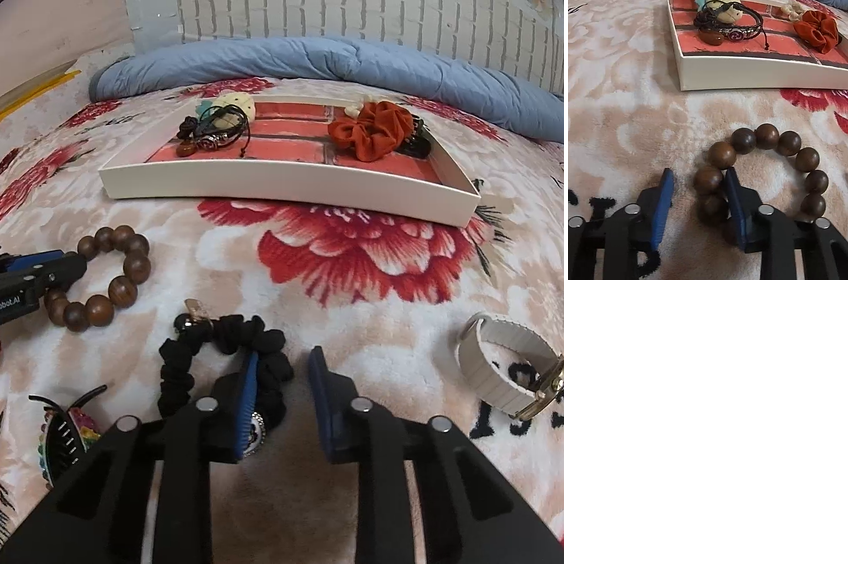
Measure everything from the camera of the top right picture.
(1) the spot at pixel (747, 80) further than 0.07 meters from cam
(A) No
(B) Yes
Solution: B
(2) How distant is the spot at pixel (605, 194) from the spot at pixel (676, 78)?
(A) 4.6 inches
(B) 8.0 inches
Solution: A
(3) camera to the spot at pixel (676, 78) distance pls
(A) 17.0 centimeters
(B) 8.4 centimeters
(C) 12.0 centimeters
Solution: A
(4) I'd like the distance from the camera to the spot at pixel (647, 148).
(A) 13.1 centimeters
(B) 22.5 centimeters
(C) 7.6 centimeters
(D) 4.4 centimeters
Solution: A
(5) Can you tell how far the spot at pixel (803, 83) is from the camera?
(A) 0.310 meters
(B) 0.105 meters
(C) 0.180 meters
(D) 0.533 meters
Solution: C
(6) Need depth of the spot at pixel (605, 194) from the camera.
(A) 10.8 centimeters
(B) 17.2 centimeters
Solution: A
